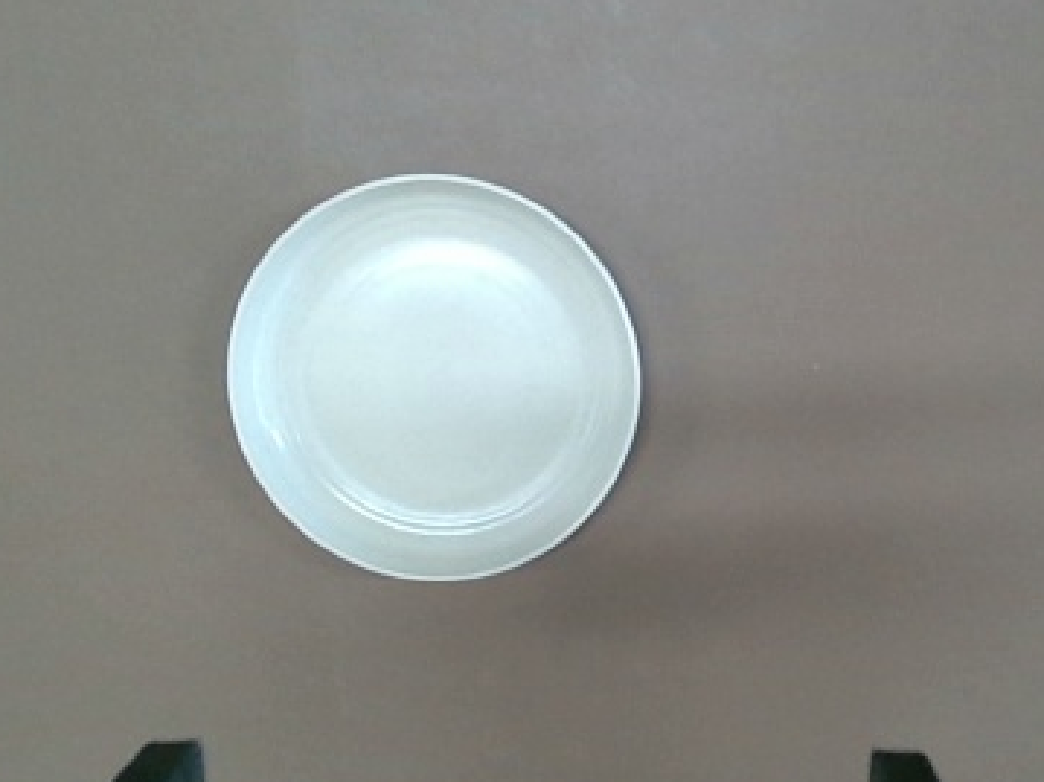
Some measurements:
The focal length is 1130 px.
- the beige plate breadth: 200 millimeters
- distance from camera to the beige plate: 558 millimeters
